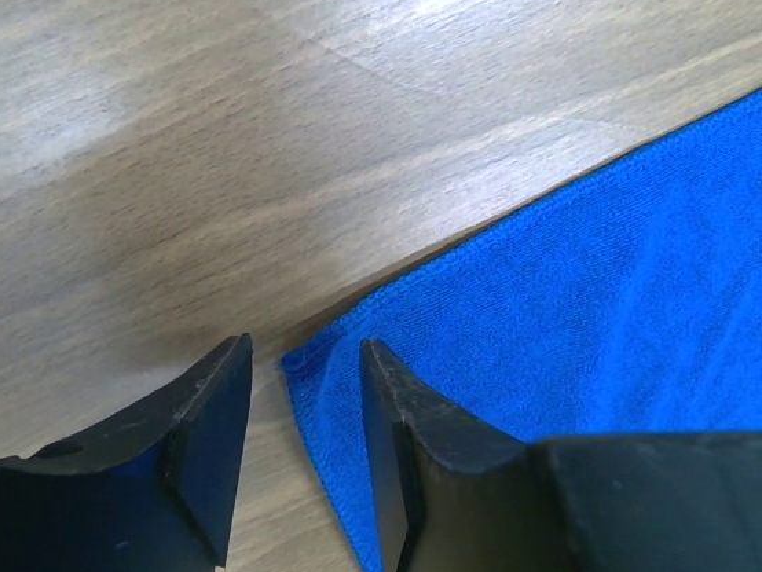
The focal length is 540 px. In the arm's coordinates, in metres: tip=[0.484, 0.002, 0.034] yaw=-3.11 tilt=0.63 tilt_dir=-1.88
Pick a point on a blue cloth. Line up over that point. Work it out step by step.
Blue cloth: pixel (601, 311)
Spot straight below the gripper: (294, 327)
Error right in the picture: about 0.112 m
Error up in the picture: about -0.006 m (as if seen from straight overhead; perspective puts the point's pixel above the landing spot)
Picture right, in the arm's axes = (cos(yaw), sin(yaw)) = (cos(-3.11), sin(-3.11)) = (-1.000, -0.032)
Picture up, in the arm's axes = (-sin(yaw), cos(yaw)) = (0.032, -1.000)
Move = error right * picture right + error up * picture up = 0.112 * (-1.000, -0.032) + (-0.006) * (0.032, -1.000) = (-0.112, 0.002) m
Target = tip + move = (0.484, 0.002) + (-0.112, 0.002) = (0.372, 0.004) m
Distance to move = sqrt((-0.112)^2 + 0.002^2) = 0.112 m
Lined up already (within 0.02 m)? 0.112 >= 0.02, so no
